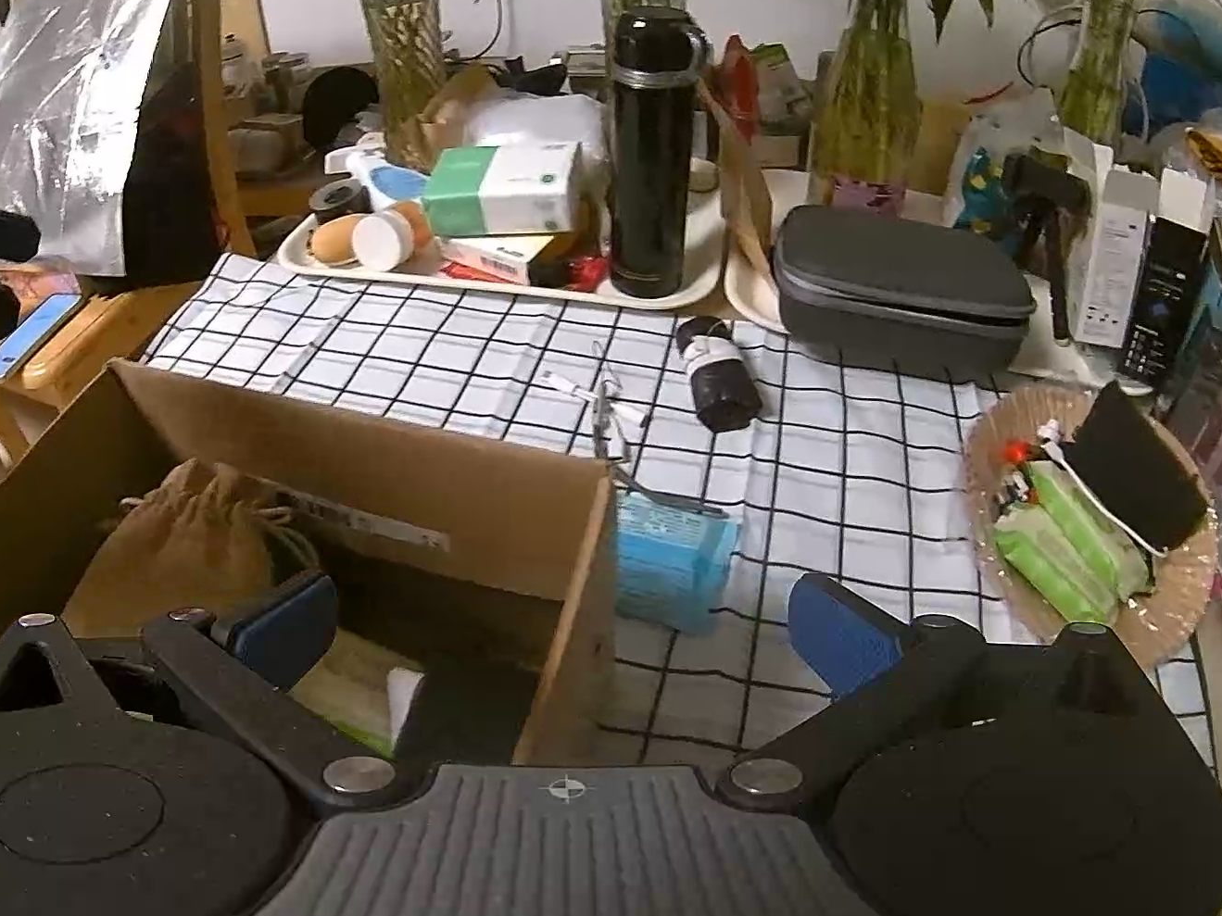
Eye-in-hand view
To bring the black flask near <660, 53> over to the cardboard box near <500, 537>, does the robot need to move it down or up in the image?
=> down
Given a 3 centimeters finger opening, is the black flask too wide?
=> yes
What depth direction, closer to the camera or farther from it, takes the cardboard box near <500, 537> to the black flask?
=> farther
